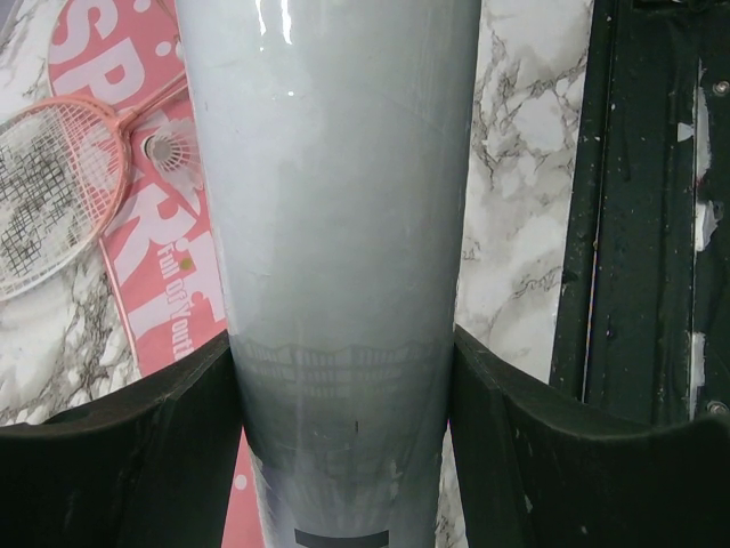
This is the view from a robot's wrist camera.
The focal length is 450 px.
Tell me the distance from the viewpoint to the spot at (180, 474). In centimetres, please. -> 8.9 centimetres.
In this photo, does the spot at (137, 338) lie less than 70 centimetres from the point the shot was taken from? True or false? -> True.
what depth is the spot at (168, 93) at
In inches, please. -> 17.6 inches.
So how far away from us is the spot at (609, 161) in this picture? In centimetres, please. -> 34.7 centimetres.
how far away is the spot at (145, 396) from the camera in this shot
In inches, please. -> 3.4 inches.
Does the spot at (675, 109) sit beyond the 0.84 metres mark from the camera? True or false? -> False.
